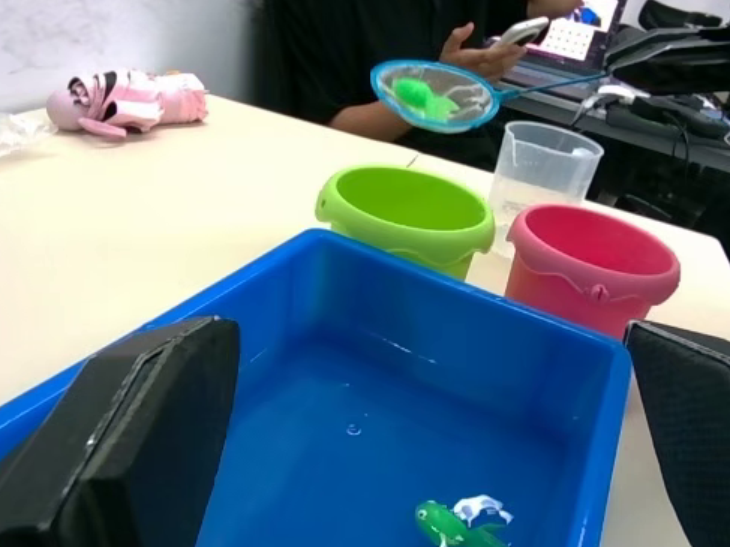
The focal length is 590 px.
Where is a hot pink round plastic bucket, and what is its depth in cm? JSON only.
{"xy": [589, 269], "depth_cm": 35.1}
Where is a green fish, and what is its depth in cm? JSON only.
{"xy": [436, 519], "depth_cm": 25.2}
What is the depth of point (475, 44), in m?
1.121
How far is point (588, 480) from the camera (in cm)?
21.6
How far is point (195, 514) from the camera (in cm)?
7.9
